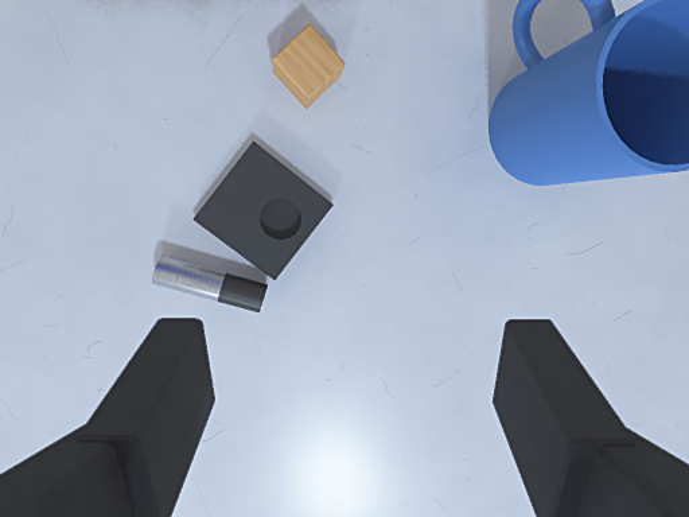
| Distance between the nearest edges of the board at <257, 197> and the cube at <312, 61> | 0.036 m |
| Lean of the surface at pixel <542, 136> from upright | 0° |
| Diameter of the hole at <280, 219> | 0.025 m |
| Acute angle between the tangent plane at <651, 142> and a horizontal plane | 90° |
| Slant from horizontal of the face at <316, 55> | 0° |
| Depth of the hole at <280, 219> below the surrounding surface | 0.008 m |
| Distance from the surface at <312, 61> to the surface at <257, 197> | 0.083 m |
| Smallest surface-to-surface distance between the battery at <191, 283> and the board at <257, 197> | 0.005 m |
